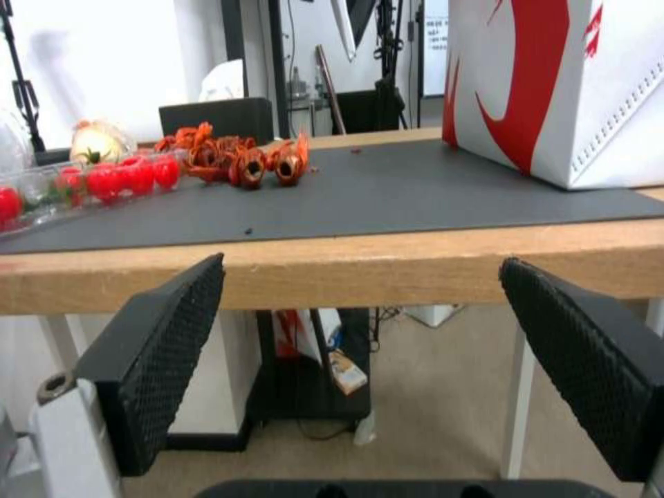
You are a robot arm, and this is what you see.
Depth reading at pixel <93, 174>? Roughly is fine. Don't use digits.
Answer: Three hundred fourteen millimetres
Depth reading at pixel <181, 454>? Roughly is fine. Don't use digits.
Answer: One thousand one hundred twenty-one millimetres
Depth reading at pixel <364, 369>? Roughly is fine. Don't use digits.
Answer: One thousand two hundred thirty-seven millimetres
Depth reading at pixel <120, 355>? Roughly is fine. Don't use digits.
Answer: Seventy-four millimetres
